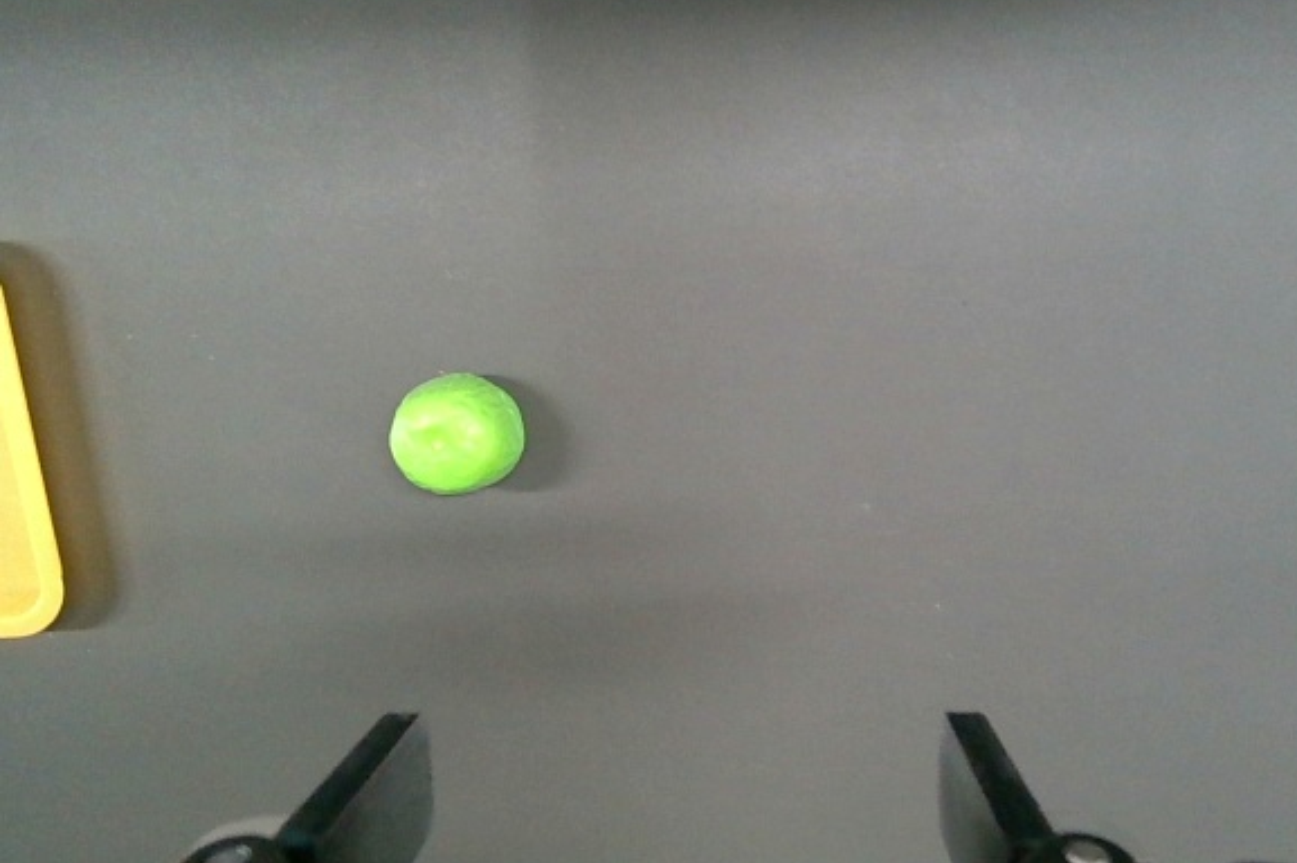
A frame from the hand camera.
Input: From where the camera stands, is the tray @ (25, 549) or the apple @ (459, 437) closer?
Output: the apple
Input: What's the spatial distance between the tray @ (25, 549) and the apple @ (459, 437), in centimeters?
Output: roughly 34.3 centimeters
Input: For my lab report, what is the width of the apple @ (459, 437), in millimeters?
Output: roughly 81 millimeters
